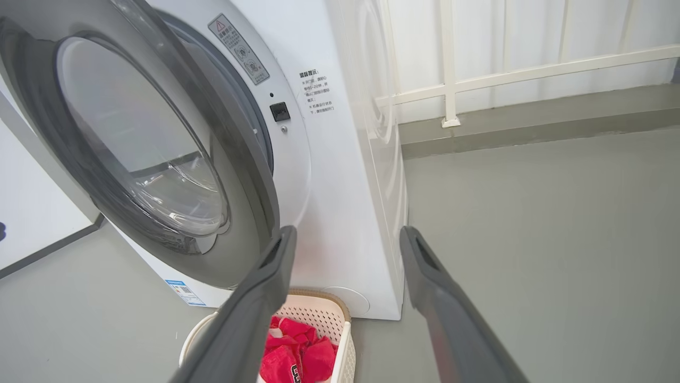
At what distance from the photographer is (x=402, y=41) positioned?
112.1 centimetres

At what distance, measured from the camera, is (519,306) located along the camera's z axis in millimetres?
547

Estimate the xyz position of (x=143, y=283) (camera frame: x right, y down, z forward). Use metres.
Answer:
(-0.780, 0.271, 1.015)

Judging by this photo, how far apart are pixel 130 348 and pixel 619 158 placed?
1.693 meters

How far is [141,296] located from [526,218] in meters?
1.332

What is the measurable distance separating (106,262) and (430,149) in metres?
1.665

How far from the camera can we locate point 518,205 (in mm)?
794

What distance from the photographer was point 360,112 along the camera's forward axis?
34.1 cm

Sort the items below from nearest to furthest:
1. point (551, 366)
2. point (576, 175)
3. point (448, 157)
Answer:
point (551, 366), point (576, 175), point (448, 157)

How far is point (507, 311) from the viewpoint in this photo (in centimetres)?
54.7

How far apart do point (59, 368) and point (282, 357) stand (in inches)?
33.44

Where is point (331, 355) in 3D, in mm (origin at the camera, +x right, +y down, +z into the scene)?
(-18, 291, 538)

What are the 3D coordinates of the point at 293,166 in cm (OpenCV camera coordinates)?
(-7.2, -7.6, 40.1)

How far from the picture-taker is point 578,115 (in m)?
0.980

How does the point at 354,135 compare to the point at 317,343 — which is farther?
the point at 317,343

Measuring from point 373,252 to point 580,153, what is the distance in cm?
98.9

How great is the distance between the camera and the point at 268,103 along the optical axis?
353 millimetres

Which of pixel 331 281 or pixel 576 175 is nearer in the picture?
pixel 331 281

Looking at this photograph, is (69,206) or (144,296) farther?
(69,206)

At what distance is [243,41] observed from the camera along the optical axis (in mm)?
310

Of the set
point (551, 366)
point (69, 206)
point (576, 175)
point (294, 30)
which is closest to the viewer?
point (294, 30)

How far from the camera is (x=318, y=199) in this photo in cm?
40.7

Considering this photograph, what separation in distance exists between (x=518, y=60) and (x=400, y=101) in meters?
0.508
